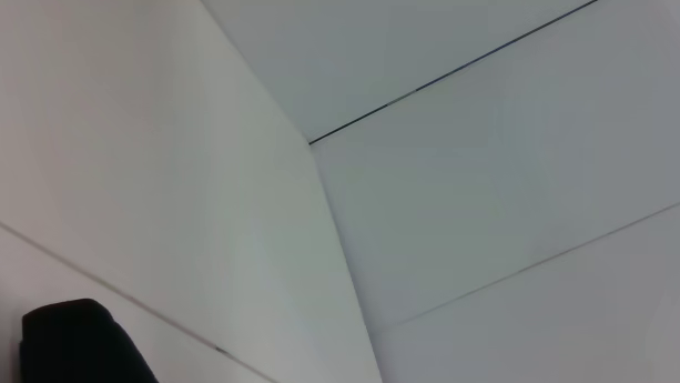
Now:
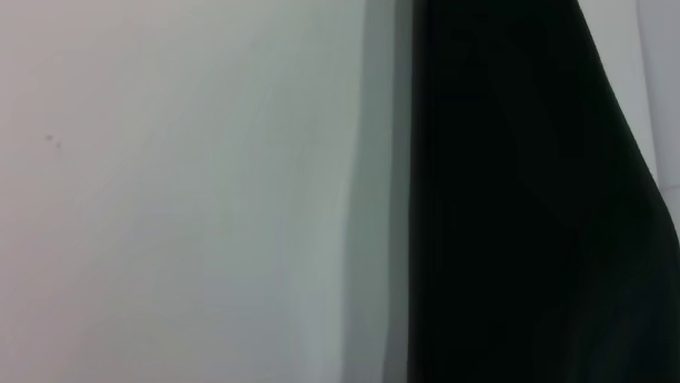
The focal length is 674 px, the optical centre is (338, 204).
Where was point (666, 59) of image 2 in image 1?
[352, 222]
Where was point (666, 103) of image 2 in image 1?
[360, 261]
